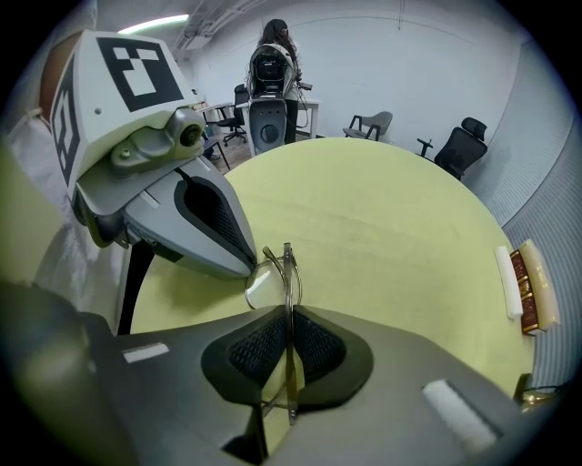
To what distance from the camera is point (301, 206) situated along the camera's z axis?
189 millimetres

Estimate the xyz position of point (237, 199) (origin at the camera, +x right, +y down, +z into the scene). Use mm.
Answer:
(-55, -37, 134)

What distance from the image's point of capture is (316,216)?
17.9cm

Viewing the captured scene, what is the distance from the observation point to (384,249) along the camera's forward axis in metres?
0.148

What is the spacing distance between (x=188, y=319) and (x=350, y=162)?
0.383 m

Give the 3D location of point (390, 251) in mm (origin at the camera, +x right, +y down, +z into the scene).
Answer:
(122, 20, 146)

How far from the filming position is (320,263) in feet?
0.459

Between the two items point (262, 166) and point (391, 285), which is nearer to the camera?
point (391, 285)

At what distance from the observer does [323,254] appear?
0.146 metres

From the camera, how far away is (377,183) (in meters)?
0.230

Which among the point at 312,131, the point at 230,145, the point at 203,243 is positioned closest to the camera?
the point at 203,243

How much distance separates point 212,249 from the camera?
0.090 meters

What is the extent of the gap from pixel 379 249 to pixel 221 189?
0.605 feet

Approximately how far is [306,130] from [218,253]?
282.9 cm

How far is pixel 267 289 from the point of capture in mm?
125

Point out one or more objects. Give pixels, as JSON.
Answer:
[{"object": "glasses", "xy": [268, 282]}]

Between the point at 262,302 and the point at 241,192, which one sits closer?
the point at 262,302

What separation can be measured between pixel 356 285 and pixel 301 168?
226 millimetres
